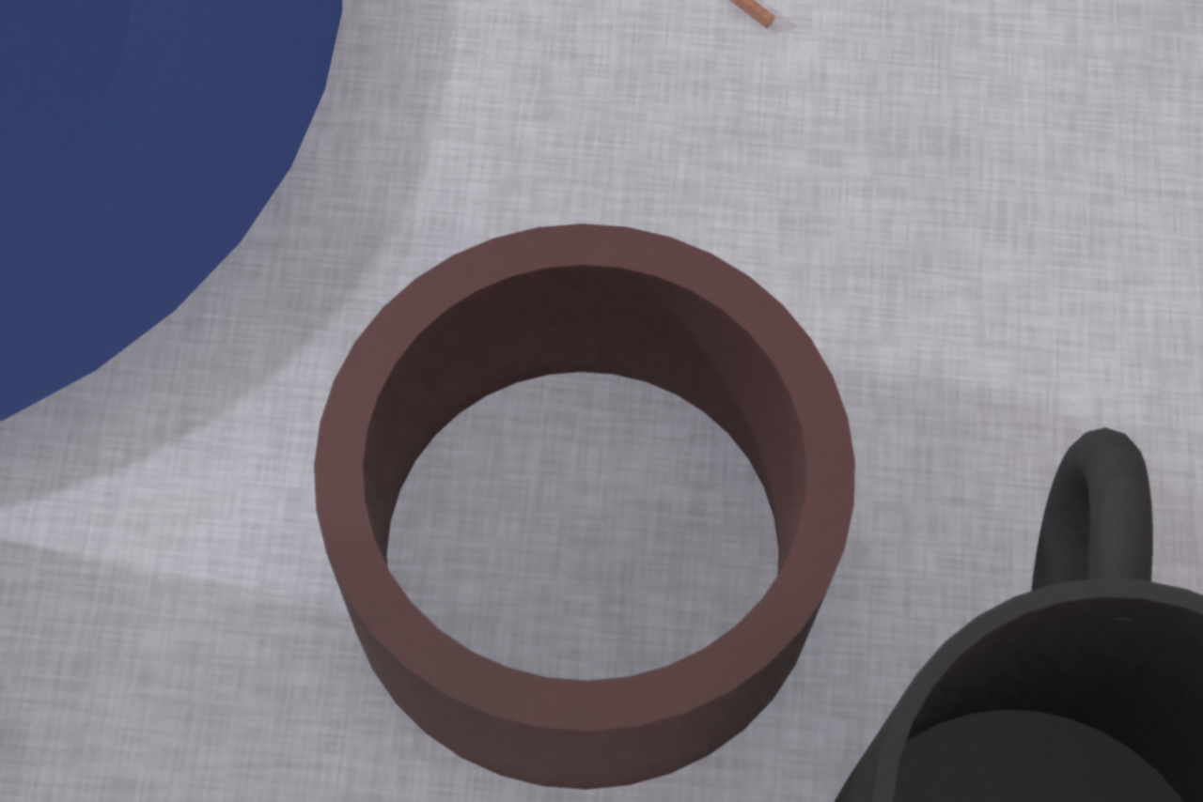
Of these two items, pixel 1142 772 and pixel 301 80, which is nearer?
pixel 1142 772

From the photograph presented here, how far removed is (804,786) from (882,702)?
22 millimetres

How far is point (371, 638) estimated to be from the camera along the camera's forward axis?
0.320 meters

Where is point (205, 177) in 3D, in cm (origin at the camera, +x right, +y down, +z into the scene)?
(-8.0, -4.5, 38.8)

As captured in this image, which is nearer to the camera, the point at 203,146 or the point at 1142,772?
the point at 1142,772

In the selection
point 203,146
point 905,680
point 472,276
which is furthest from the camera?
point 203,146

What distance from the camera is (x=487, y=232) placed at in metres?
0.398

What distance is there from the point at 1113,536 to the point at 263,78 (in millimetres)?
199

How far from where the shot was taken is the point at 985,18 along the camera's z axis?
1.380 feet

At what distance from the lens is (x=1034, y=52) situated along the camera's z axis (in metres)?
0.417

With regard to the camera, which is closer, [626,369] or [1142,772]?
[1142,772]

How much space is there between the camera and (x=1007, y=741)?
13.94 inches

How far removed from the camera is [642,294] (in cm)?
34.9

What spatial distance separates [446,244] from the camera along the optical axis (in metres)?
0.397

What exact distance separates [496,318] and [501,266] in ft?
0.050

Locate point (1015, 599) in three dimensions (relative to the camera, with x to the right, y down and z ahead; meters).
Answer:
(0.063, 0.030, 0.290)

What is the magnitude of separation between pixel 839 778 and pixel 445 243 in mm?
135

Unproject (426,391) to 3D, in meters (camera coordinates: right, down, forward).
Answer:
(-0.033, -0.002, 0.358)

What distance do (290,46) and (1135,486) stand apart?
0.197 meters

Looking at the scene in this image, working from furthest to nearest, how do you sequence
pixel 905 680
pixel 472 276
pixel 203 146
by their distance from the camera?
1. pixel 203 146
2. pixel 905 680
3. pixel 472 276

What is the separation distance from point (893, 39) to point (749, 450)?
0.342 feet

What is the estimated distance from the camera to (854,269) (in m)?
0.396

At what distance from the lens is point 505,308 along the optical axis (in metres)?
0.351
